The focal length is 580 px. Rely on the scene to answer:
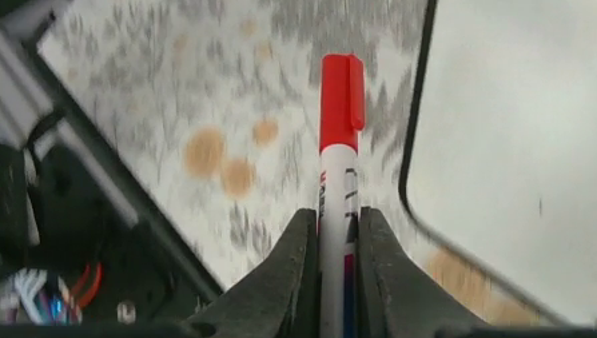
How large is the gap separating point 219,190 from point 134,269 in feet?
0.29

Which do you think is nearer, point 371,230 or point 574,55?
point 371,230

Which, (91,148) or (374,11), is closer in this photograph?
(374,11)

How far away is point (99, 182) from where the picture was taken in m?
0.49

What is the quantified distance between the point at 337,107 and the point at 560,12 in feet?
0.34

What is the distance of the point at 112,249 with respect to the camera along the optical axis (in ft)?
1.52

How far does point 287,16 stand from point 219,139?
0.11 m

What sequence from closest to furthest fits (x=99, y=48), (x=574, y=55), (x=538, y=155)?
1. (x=574, y=55)
2. (x=538, y=155)
3. (x=99, y=48)

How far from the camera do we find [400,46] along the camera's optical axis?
387 millimetres

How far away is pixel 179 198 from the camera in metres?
0.45

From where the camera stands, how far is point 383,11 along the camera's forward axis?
401mm

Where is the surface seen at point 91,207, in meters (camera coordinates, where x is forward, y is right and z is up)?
(0.472, -0.163, -0.030)

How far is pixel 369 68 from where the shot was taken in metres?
0.40

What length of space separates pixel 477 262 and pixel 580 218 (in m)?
0.07

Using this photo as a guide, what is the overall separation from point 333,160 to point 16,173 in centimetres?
30.6

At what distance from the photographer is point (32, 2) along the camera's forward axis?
24.5 centimetres

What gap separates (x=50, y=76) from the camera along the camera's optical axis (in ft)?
1.89

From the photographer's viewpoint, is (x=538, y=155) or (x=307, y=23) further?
(x=307, y=23)

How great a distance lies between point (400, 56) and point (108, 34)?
0.968 feet

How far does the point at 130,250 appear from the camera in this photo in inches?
17.85

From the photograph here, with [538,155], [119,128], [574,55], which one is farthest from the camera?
[119,128]

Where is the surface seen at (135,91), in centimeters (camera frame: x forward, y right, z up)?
(50.6, -13.9, 6.7)

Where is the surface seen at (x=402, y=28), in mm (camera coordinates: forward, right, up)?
(390, 72, 96)
